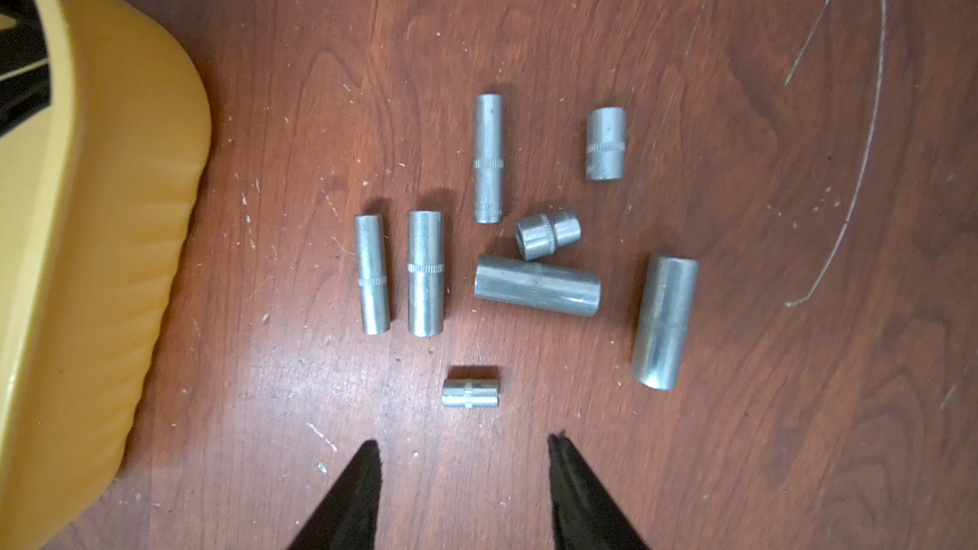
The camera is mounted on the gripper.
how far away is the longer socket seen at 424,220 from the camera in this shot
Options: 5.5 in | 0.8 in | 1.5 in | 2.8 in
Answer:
5.5 in
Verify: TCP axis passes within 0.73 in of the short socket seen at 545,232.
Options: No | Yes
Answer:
No
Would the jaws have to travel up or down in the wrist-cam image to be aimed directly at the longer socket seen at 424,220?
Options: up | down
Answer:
up
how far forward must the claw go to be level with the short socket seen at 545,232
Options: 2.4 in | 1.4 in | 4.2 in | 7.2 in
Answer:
2.4 in
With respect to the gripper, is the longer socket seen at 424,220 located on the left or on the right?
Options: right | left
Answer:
left
